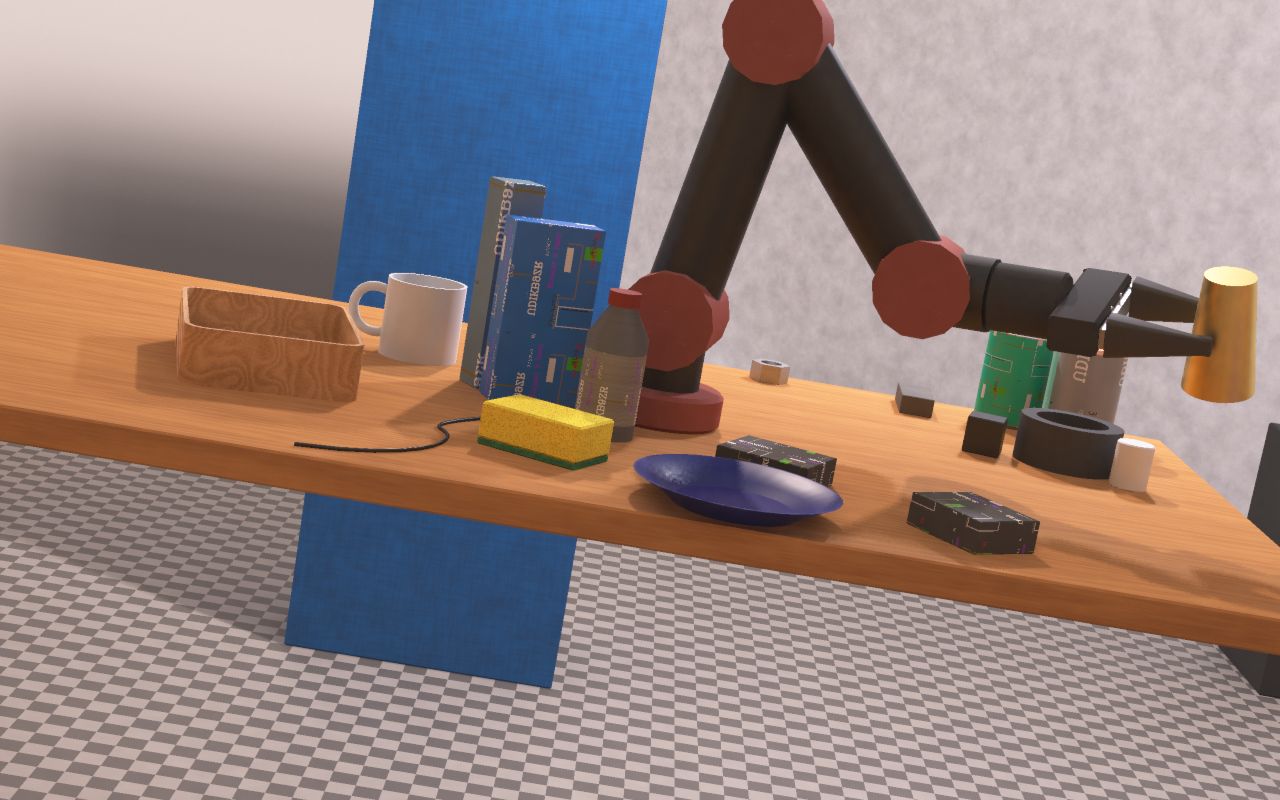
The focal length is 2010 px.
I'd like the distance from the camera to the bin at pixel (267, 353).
1.79 m

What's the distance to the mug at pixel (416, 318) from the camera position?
2.04 m

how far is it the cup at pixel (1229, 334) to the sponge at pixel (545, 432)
0.64 m

